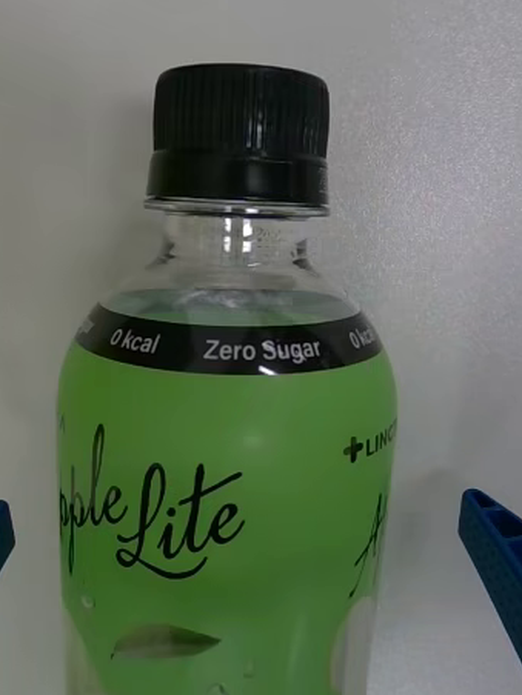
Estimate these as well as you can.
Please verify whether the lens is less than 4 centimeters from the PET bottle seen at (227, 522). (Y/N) N
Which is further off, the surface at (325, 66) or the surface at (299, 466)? surface at (325, 66)
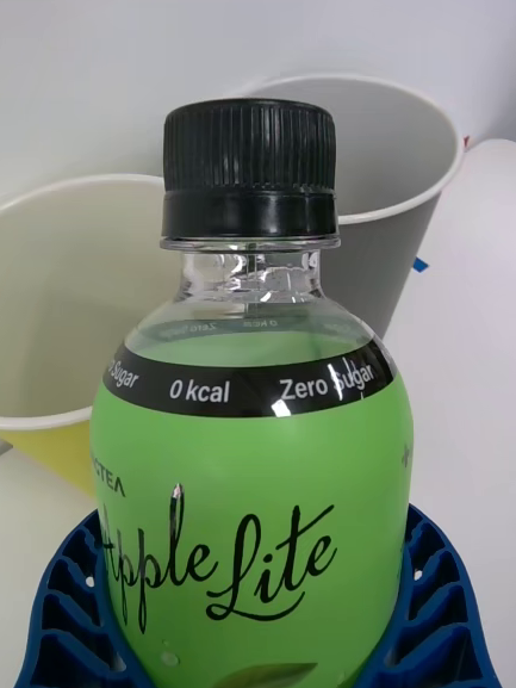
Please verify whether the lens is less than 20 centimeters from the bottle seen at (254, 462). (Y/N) Y
